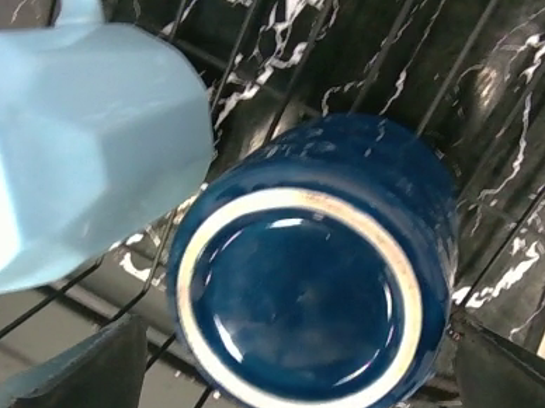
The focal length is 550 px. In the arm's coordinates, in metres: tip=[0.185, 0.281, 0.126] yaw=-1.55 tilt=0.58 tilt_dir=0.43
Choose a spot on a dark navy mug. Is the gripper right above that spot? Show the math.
Dark navy mug: at (315, 257)
Where the gripper would land: (303, 324)
Gap right in the image ≈ 0.003 m
Gap up in the image ≈ 0.021 m
Image right, in the arm's axes = (cos(yaw), sin(yaw)) = (cos(-1.55), sin(-1.55)) = (0.021, -1.000)
Image up, in the arm's axes = (-sin(yaw), cos(yaw)) = (1.000, 0.021)
Move = gap right × image right + gap up × image up = 0.003 × (0.021, -1.000) + 0.021 × (1.000, 0.021) = (0.021, -0.003) m
New position = tip + move = (0.185, 0.281) + (0.021, -0.003) = (0.206, 0.278) m
Length of the move = √(0.021² + (-0.003)²) = 0.021 m
Lined up (within 0.02 m)? 0.021 ≥ 0.02, so no
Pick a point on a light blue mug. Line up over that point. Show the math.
Light blue mug: at (11, 152)
Where the gripper would land: (303, 324)
Gap right in the image ≈ -0.066 m
Gap up in the image ≈ 0.050 m
Image right, in the arm's axes = (cos(yaw), sin(yaw)) = (cos(-1.55), sin(-1.55)) = (0.021, -1.000)
Image up, in the arm's axes = (-sin(yaw), cos(yaw)) = (1.000, 0.021)
Move = gap right × image right + gap up × image up = -0.066 × (0.021, -1.000) + 0.050 × (1.000, 0.021) = (0.049, 0.067) m
New position = tip + move = (0.185, 0.281) + (0.049, 0.067) = (0.234, 0.348) m
Length of the move = √(0.049² + 0.067²) = 0.083 m
Lined up before the move (within 0.02 m)? 0.083 ≥ 0.02, so no
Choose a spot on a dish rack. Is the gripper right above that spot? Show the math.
Dish rack: at (511, 76)
Where the gripper would land: (303, 324)
Gap right in the image ≈ 0.058 m
Gap up in the image ≈ 0.065 m
Image right, in the arm's axes = (cos(yaw), sin(yaw)) = (cos(-1.55), sin(-1.55)) = (0.021, -1.000)
Image up, in the arm's axes = (-sin(yaw), cos(yaw)) = (1.000, 0.021)
Move = gap right × image right + gap up × image up = 0.058 × (0.021, -1.000) + 0.065 × (1.000, 0.021) = (0.066, -0.057) m
New position = tip + move = (0.185, 0.281) + (0.066, -0.057) = (0.251, 0.224) m
Length of the move = √(0.066² + (-0.057)²) = 0.087 m
Lined up (within 0.02 m)? 0.087 ≥ 0.02, so no
